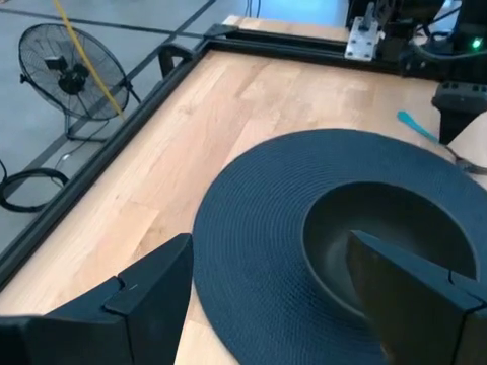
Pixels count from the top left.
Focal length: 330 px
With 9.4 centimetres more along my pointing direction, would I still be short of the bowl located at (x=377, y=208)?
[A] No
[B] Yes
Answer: B
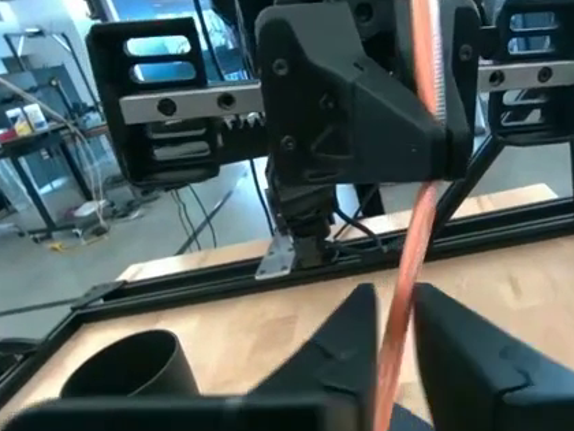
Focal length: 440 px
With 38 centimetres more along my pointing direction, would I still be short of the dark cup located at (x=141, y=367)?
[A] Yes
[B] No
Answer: B
